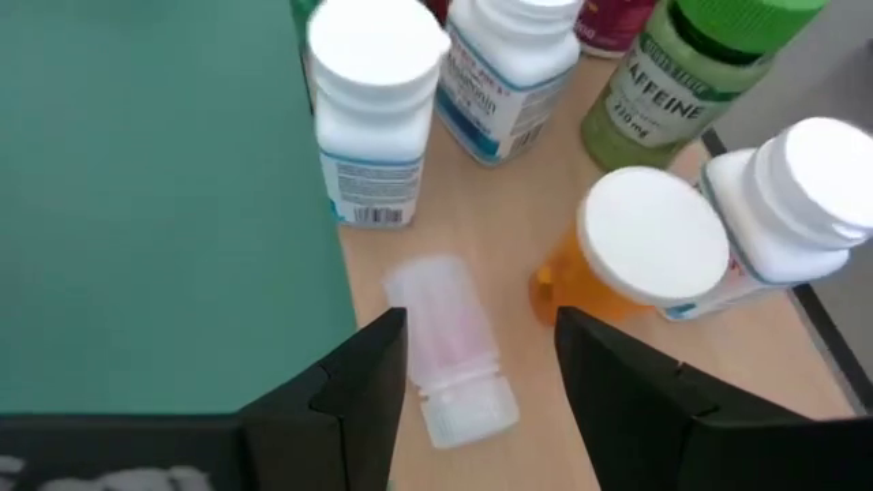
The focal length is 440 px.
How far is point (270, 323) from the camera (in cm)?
31.4
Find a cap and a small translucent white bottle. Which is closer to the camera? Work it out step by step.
Cap: pixel (649, 229), depth ≈ 13.1 cm
Small translucent white bottle: pixel (468, 407), depth ≈ 16.4 cm
Depths: 13.1 < 16.4
Closer to the camera: cap
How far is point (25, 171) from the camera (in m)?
0.332
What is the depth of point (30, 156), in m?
0.337
